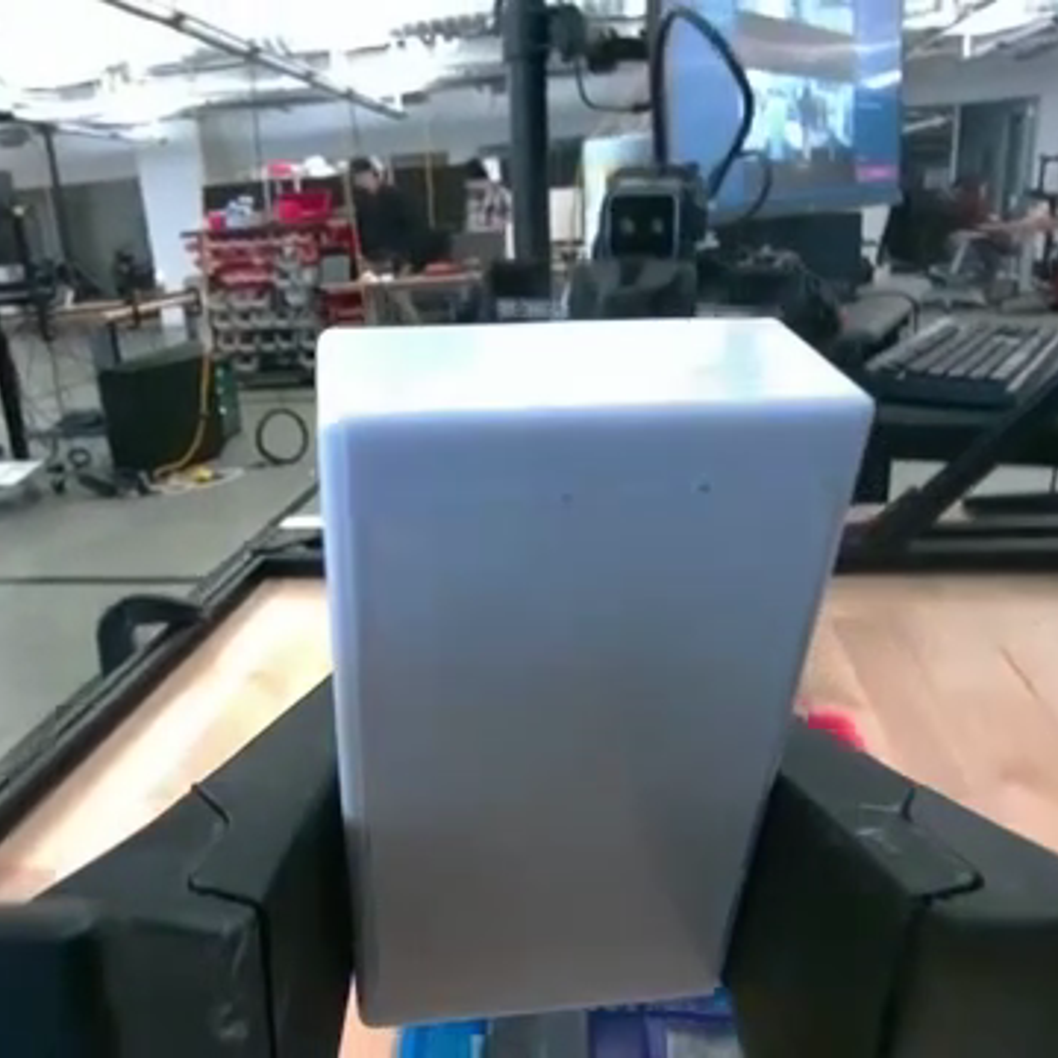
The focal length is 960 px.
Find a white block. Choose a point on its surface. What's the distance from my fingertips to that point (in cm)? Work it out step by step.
Where the fingertips would meet: pixel (528, 704), depth ≈ 11.0 cm
White block: pixel (592, 471), depth ≈ 6.0 cm
Forward = object depth - fingertip depth = 6.0 - 11.0 = -5.0 cm
Right of the fingertips ≈ -0.1 cm
Down from the fingertips ≈ -2.3 cm
Distance = √(forward² + right² + down²) = √((-5.0)² + (-0.1)² + (-2.3)²) = 5.5 cm
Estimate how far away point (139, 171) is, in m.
5.080
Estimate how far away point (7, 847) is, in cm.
47.5
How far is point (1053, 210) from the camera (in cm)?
464.8
